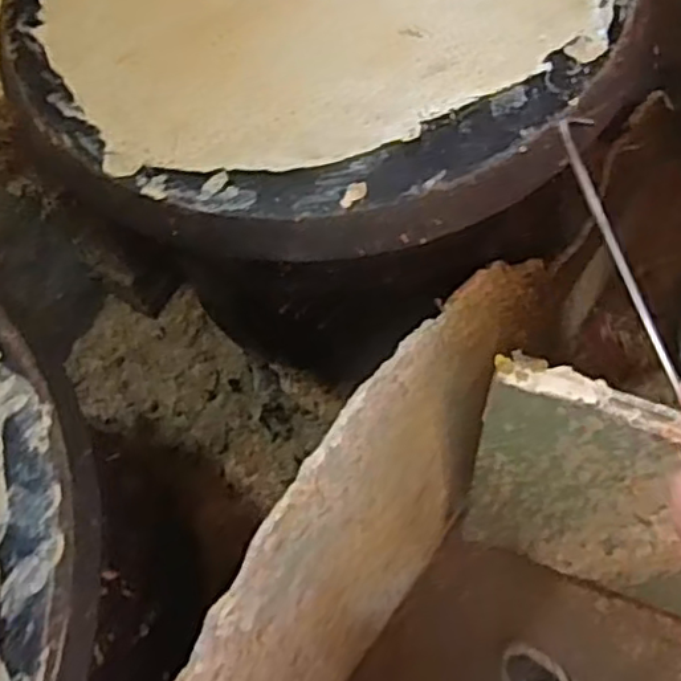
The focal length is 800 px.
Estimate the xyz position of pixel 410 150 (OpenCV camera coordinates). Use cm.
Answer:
(5.7, -15.6, 62.7)

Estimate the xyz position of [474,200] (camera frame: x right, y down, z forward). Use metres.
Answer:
(0.110, -0.116, 0.634)

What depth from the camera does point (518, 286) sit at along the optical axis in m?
0.86

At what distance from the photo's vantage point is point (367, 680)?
115.1cm

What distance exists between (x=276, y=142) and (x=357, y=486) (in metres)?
0.32

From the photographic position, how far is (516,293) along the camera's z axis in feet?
2.84

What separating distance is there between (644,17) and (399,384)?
38.9 cm

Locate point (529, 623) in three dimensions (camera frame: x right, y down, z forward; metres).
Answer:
(0.267, 0.381, 1.176)

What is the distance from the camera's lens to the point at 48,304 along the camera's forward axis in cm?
131.2

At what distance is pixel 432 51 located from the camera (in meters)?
0.65

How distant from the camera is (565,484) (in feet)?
2.71

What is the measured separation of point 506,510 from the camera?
98.7 cm

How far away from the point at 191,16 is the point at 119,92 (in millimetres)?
94

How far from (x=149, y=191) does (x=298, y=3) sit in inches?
8.37

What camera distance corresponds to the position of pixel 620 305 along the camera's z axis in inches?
51.52

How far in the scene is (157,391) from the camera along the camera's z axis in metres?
1.33
